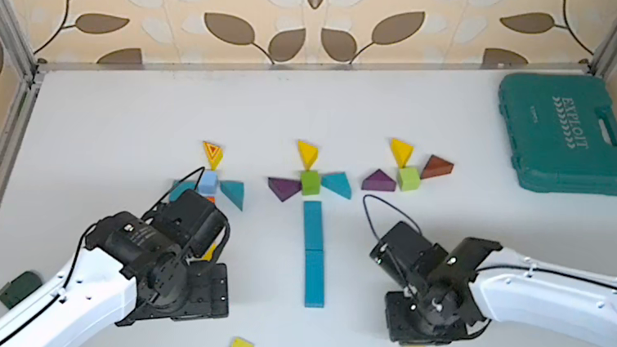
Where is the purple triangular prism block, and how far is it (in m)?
(283, 188), 1.034 m
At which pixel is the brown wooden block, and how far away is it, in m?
(436, 166), 1.044 m
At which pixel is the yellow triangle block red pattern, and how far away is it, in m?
(214, 153), 1.064 m
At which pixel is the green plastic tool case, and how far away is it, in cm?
(564, 134), 105.7 cm
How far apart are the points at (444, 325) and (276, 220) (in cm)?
36.8
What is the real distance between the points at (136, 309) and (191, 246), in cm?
10.6
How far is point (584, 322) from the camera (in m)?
0.520
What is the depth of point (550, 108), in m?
1.093
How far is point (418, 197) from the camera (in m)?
1.041
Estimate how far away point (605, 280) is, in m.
0.525
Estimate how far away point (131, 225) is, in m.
0.579
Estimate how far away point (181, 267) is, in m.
0.596
